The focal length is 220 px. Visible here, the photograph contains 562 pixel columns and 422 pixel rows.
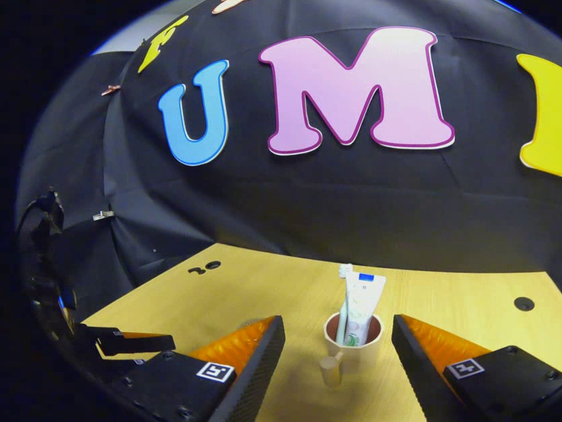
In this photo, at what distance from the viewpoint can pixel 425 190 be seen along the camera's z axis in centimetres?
34.0

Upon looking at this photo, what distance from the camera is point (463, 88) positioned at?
0.216m

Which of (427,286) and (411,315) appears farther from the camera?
(427,286)

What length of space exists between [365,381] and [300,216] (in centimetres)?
42.4

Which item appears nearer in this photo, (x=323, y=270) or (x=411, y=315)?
(x=411, y=315)

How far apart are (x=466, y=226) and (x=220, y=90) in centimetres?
67.1

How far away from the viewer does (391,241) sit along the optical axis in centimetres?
44.0

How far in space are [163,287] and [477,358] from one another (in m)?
0.734

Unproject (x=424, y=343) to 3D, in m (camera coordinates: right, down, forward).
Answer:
(0.071, 0.082, 0.076)

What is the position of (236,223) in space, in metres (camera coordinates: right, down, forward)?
(-0.145, 0.043, 0.685)

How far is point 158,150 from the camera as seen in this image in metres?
0.662

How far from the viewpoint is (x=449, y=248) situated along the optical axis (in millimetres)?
364

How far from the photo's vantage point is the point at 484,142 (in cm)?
23.6

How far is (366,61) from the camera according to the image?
286 millimetres

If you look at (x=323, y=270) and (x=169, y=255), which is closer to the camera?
(x=323, y=270)

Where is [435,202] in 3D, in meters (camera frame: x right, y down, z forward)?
(0.293, -0.022, 0.340)

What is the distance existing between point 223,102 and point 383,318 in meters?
0.643

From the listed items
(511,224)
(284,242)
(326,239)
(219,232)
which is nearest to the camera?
(511,224)

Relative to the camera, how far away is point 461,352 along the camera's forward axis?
55 millimetres

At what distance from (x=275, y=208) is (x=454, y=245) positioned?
44.5 cm

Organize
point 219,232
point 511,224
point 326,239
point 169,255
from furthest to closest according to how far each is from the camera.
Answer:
point 169,255 → point 219,232 → point 326,239 → point 511,224

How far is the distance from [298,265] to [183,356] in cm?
54.6

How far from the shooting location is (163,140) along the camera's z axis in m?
0.615
